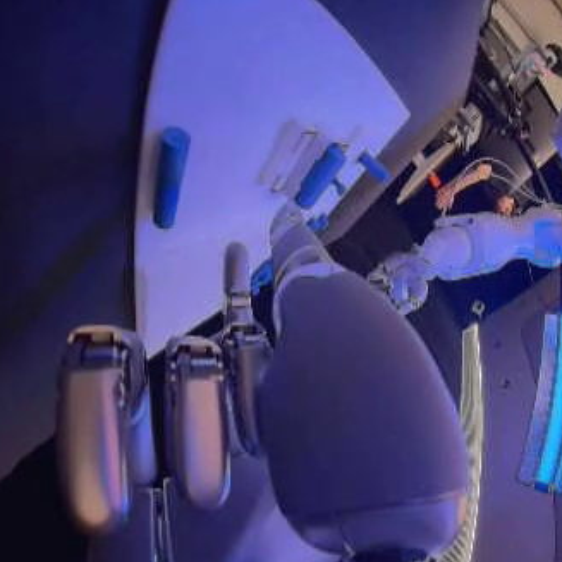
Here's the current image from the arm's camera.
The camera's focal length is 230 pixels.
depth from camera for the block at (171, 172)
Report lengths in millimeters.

112 millimeters

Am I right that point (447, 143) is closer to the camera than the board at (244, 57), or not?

no

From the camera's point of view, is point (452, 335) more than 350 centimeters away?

no

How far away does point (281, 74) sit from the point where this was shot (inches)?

4.9 inches

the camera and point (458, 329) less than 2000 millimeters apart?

no

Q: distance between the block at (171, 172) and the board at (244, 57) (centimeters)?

6.2 centimeters

